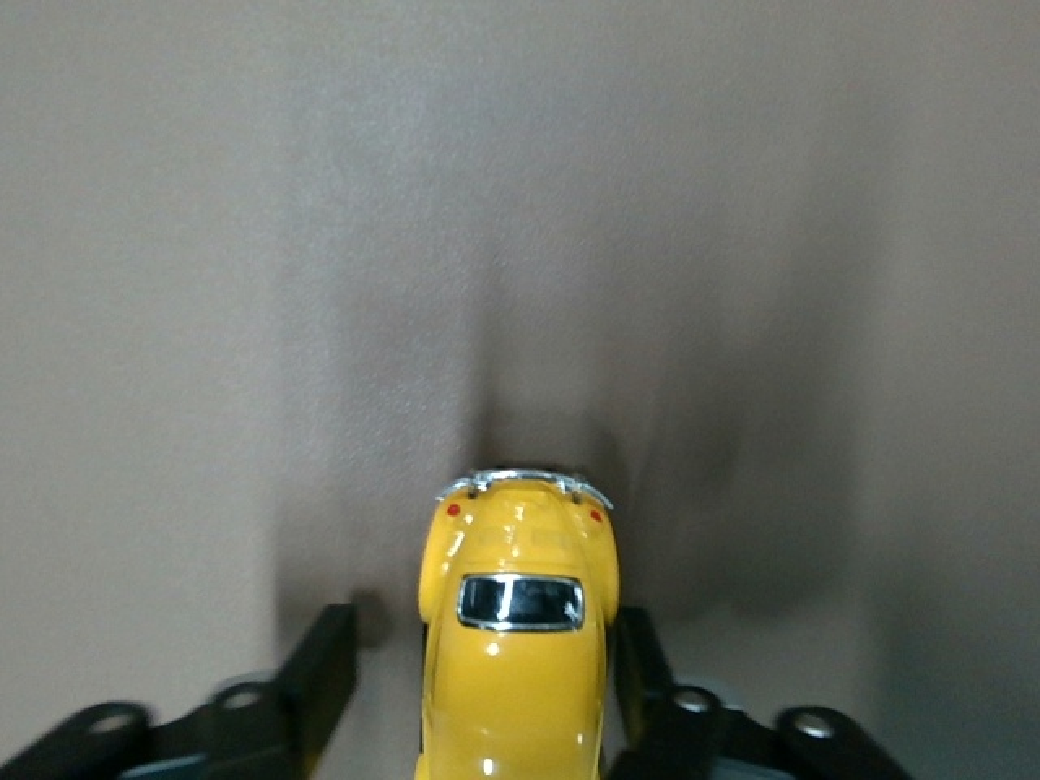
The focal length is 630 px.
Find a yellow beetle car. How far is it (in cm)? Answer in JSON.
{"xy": [517, 577], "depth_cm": 12.1}
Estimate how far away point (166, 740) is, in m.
0.11
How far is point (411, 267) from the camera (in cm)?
14.4
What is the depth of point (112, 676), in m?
0.15
